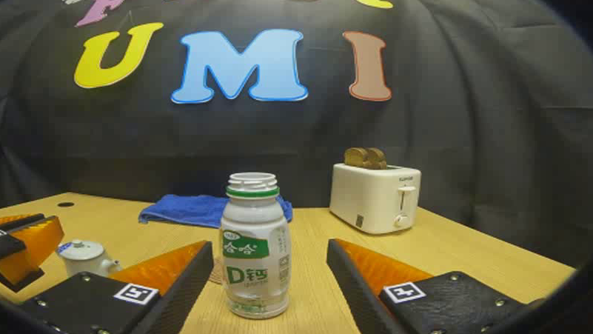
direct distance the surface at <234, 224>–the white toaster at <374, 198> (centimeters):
30
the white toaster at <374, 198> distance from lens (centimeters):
41
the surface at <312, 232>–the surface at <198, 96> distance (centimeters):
48
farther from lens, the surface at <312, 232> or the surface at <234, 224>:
surface at <312, 232>
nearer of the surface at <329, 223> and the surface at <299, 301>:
surface at <299, 301>
